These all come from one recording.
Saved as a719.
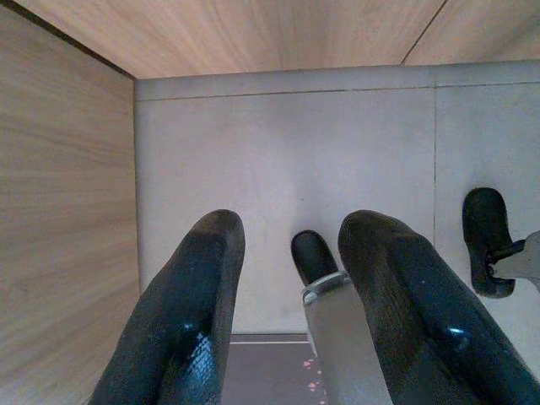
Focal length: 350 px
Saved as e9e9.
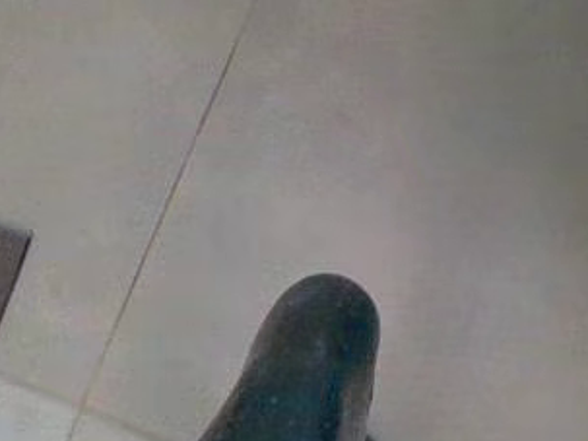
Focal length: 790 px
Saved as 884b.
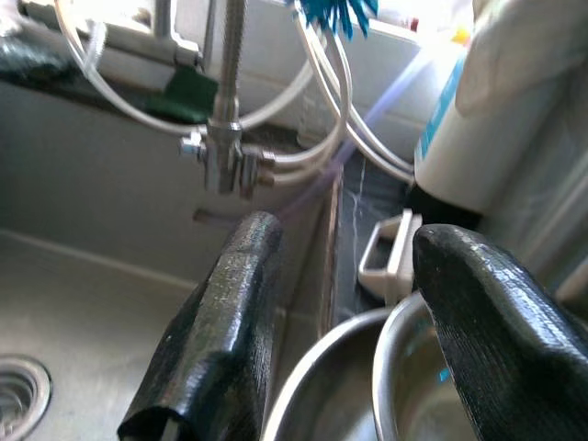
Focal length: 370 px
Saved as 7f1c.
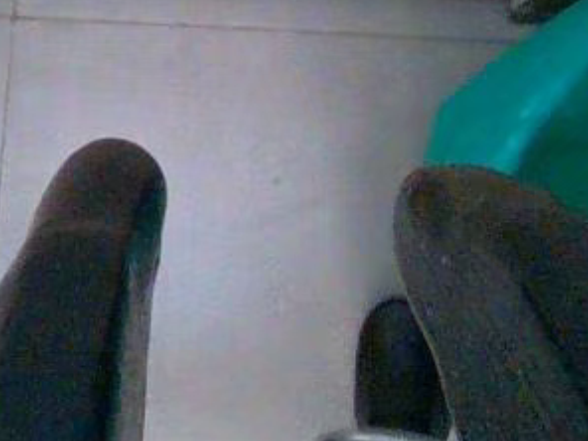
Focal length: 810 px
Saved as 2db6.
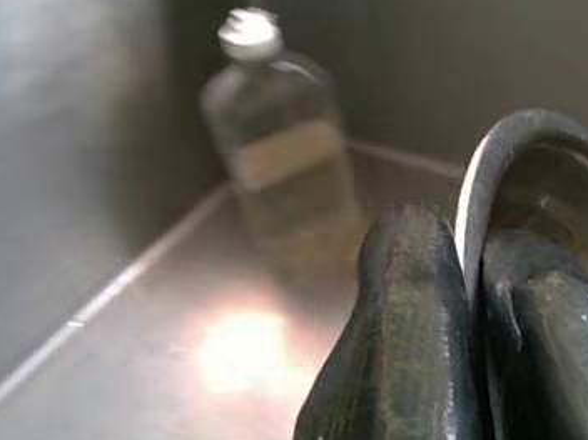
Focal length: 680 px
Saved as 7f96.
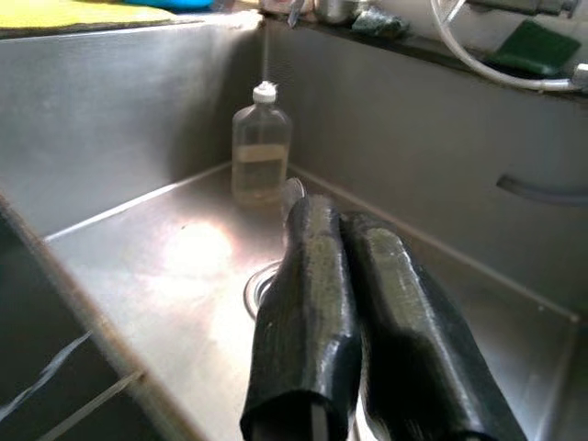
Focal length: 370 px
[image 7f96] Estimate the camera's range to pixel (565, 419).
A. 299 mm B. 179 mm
A
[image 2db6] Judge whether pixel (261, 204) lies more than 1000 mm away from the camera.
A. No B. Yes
A
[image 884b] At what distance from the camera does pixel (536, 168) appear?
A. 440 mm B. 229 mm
B
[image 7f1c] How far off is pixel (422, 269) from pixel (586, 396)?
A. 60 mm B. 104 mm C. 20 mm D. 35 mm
D
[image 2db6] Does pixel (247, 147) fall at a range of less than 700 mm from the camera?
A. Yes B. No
A
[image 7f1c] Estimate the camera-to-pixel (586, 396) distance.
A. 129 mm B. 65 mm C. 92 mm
B
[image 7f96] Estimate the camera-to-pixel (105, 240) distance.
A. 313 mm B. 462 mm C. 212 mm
B
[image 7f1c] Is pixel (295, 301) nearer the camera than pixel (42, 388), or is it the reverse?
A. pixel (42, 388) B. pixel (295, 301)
A
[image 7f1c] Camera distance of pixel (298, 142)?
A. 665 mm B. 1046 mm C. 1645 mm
A
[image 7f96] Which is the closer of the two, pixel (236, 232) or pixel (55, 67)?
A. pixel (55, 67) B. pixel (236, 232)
A
